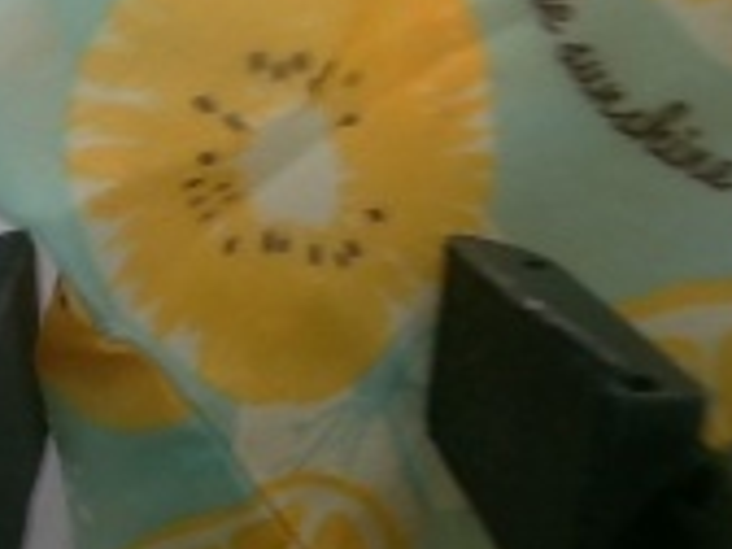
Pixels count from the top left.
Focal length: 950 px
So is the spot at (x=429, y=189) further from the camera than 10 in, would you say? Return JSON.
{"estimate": false}

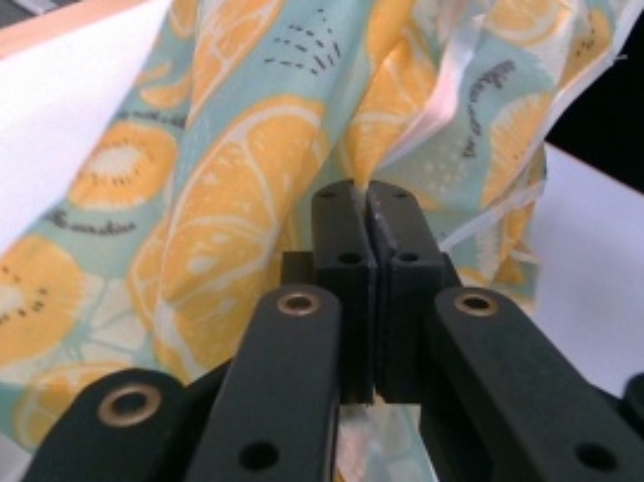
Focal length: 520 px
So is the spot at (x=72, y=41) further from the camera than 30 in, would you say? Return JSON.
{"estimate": false}

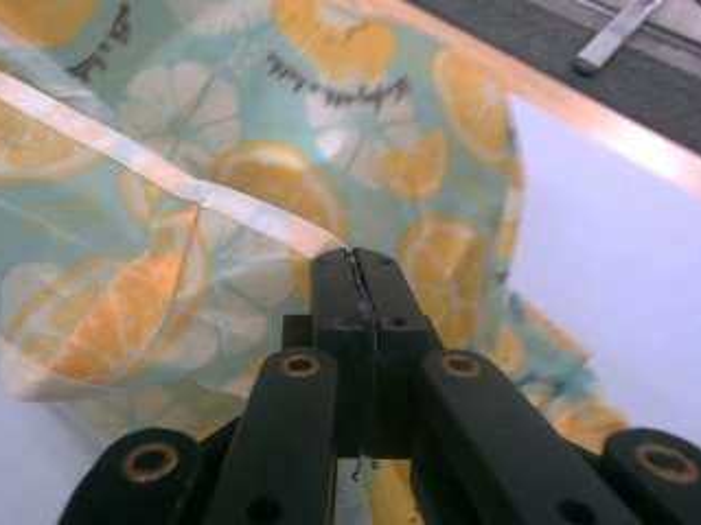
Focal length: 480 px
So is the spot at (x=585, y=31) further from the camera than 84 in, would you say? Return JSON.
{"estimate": false}

